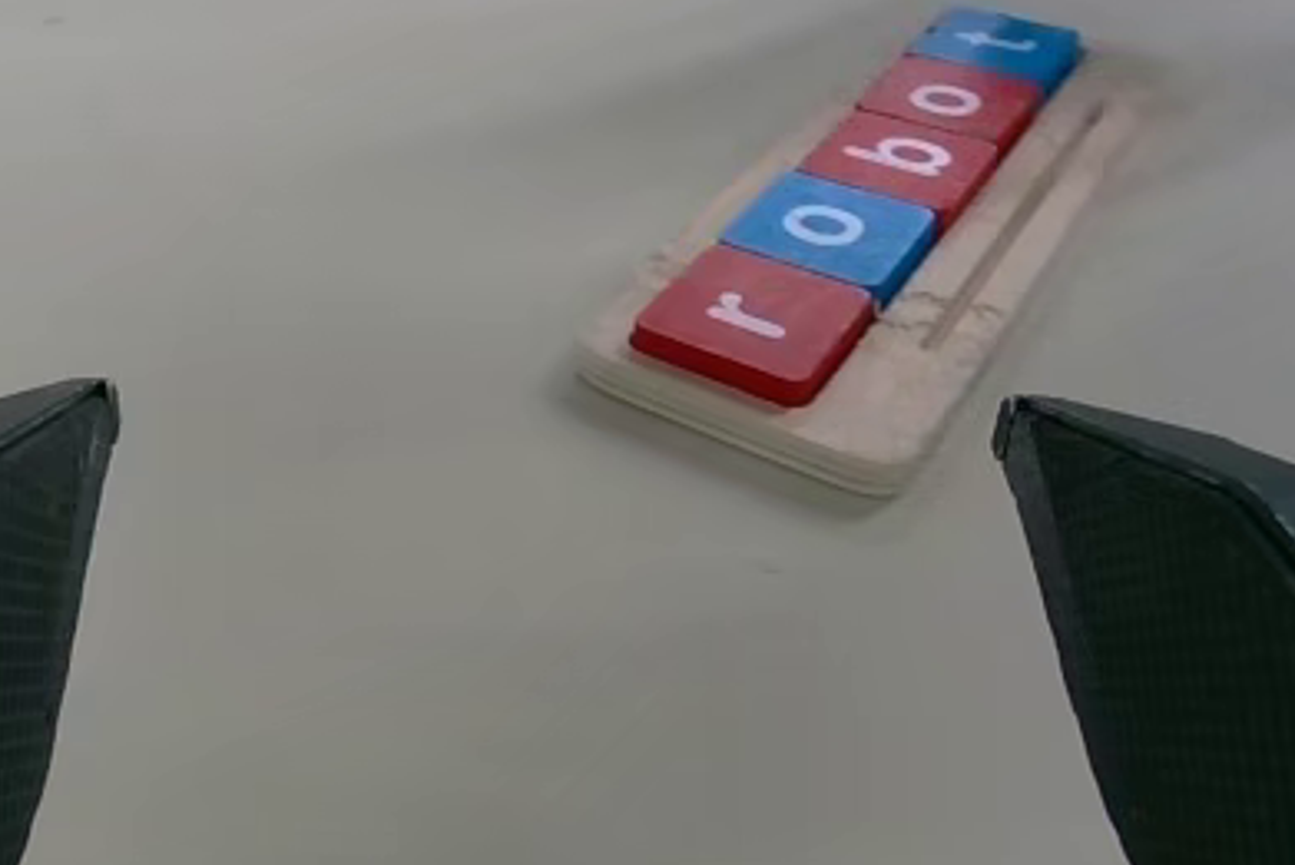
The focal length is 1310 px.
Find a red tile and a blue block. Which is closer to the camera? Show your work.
Red tile: pixel (756, 326), depth ≈ 19.7 cm
Blue block: pixel (839, 230), depth ≈ 21.9 cm
Compare the depths: 19.7 < 21.9
Closer: red tile
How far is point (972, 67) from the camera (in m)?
0.271
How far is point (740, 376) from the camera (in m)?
0.191
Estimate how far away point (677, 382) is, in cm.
19.3
